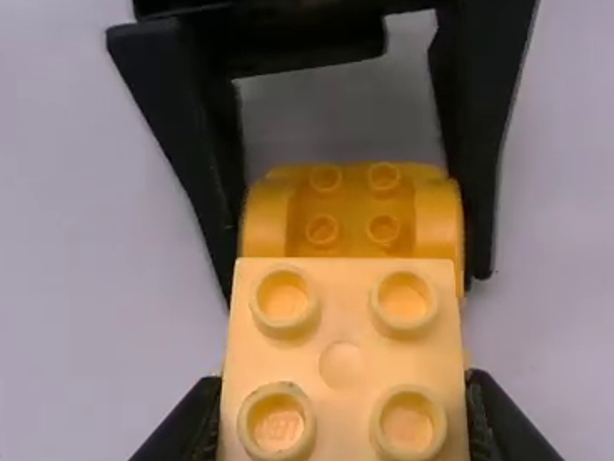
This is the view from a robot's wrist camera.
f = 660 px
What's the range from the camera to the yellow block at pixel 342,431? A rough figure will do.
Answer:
0.08 m
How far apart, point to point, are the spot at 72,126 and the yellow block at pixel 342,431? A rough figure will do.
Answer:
0.18 m
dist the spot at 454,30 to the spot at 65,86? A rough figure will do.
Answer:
0.15 m
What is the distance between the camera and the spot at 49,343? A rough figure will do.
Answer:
0.19 m
